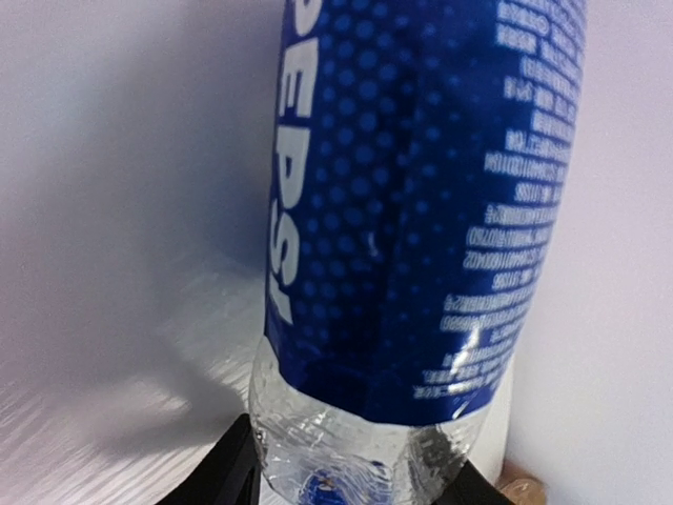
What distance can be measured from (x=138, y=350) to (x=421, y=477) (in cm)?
6.4

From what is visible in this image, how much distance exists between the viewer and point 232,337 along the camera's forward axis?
0.085 meters

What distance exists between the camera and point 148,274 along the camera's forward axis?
0.069 meters

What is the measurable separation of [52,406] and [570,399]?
11.99 inches

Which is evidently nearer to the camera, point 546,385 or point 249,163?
point 249,163

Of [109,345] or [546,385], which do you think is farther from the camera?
[546,385]

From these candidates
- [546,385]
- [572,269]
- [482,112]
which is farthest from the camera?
[546,385]

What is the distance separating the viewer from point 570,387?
0.699 feet

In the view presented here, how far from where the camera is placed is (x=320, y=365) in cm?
5.0

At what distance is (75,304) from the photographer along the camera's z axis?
0.196 feet

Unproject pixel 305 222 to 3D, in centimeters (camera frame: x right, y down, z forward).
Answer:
(-0.4, -0.3, 4.7)

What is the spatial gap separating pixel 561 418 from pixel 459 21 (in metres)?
0.318

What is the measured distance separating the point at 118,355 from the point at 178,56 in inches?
2.57

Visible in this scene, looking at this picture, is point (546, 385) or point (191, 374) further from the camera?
point (546, 385)

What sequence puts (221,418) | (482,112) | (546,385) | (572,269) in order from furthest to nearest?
(546,385) → (572,269) → (221,418) → (482,112)

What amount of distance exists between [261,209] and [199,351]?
0.038 metres

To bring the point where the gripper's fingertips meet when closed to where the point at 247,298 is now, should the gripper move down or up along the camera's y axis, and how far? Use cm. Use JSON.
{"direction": "up", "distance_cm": 4.0}

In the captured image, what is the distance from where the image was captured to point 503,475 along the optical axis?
0.339 metres

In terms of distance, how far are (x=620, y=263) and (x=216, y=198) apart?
0.187 metres

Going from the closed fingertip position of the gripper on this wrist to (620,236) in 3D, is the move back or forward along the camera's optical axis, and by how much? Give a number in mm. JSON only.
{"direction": "forward", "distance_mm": 44}

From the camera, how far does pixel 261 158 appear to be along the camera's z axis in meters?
0.078

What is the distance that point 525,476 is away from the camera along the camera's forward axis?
12.79 inches

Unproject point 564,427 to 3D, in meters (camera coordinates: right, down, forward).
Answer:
(0.199, 0.156, 0.238)

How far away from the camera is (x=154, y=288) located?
0.230 ft

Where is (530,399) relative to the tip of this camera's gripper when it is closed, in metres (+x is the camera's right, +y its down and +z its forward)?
(0.167, 0.077, 0.163)

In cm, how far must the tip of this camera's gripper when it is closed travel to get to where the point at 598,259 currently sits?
15.9

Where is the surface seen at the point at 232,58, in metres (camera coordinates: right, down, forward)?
(-0.022, -0.041, 0.068)
